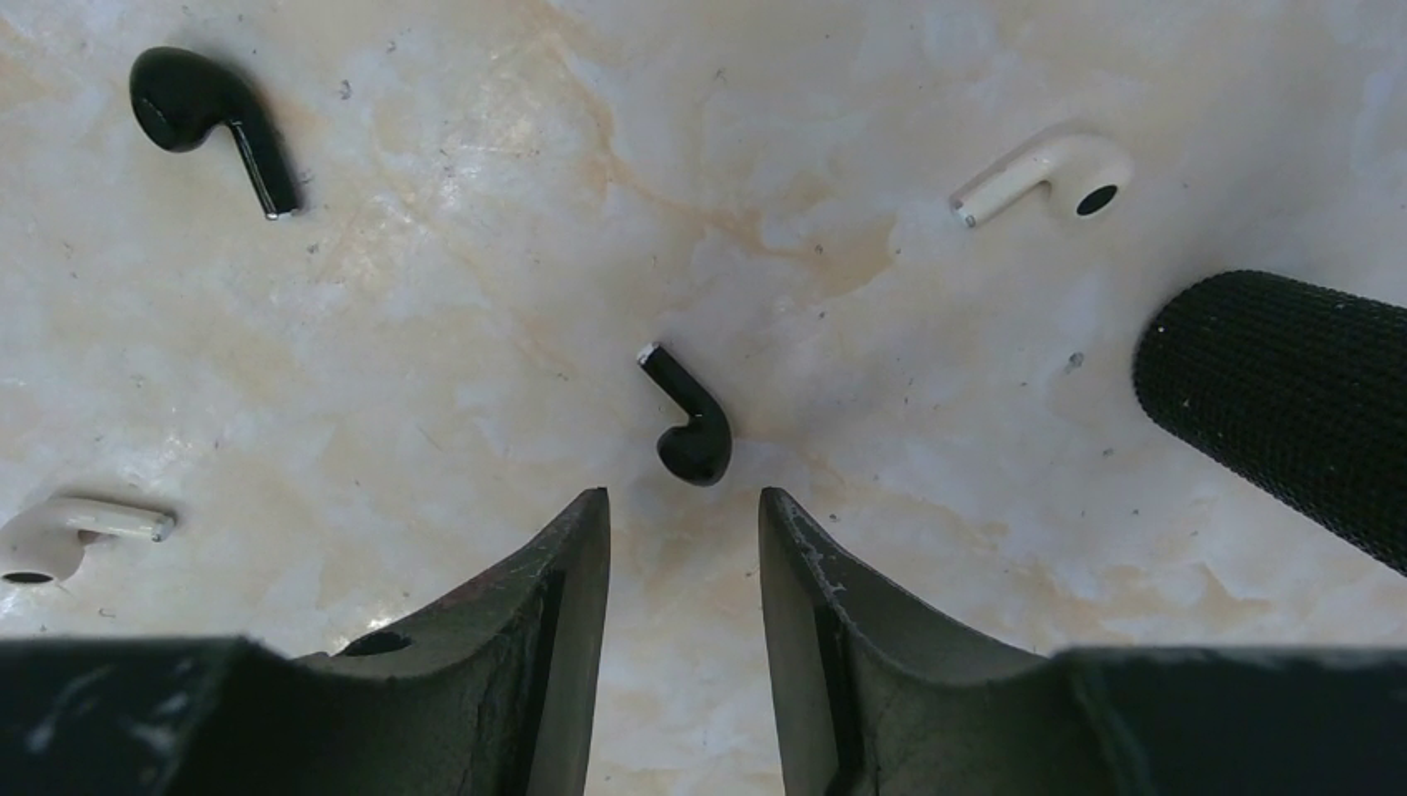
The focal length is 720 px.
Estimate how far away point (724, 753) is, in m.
0.195
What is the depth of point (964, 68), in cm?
13.5
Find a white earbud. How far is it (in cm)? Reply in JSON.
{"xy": [1077, 161], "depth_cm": 13.6}
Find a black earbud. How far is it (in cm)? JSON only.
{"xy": [193, 98], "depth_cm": 12.0}
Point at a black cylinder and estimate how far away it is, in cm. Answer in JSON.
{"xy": [1273, 355], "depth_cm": 12.9}
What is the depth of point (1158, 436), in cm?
16.7
